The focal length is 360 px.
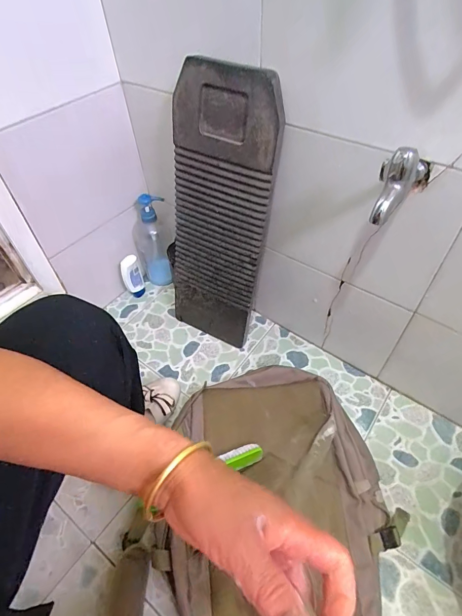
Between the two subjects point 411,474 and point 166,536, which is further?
point 411,474

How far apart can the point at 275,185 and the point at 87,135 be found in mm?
520

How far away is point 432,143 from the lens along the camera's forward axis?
1.455 ft

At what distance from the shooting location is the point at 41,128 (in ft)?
2.557

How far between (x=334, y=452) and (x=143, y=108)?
2.663 ft

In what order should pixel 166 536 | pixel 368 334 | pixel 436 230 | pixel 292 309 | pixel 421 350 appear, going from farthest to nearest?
pixel 292 309, pixel 368 334, pixel 421 350, pixel 166 536, pixel 436 230

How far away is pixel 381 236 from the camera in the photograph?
56.9 cm

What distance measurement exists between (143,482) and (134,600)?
432 millimetres

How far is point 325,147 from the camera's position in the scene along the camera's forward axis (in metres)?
0.518

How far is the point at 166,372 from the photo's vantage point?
821mm

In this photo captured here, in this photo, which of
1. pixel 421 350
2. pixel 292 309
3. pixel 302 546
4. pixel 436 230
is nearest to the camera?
pixel 302 546

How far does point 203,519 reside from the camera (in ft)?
0.673

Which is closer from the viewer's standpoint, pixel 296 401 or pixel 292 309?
pixel 296 401

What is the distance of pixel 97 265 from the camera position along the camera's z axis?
2.835 ft

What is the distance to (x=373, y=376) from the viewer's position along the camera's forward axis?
795 mm

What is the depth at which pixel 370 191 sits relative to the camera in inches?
20.72

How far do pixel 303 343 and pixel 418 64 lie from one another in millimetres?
577

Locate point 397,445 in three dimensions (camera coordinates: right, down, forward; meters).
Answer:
(0.330, 0.272, 0.705)

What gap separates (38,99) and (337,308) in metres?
0.676

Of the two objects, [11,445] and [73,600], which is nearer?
[11,445]

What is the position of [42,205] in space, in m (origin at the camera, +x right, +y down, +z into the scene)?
(-0.590, -0.321, 1.112)

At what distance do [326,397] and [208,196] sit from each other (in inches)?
17.28

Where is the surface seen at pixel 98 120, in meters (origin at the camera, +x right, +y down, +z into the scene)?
(-0.292, -0.412, 0.780)
